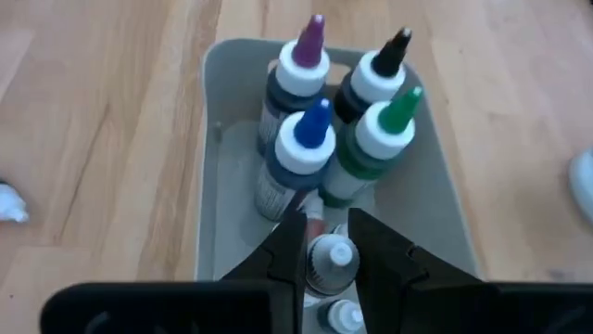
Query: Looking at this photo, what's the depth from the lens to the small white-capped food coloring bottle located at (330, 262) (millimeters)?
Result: I'd estimate 84 mm.
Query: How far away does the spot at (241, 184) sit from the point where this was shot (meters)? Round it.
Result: About 0.22 m from the camera.
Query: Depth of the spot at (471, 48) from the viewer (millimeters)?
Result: I'd estimate 351 mm.
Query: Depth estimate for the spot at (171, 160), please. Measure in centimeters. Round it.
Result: Depth: 22 cm.
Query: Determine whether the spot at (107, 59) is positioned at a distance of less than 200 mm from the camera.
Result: no
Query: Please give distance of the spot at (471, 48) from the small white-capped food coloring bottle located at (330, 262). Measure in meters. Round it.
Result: approx 0.37 m
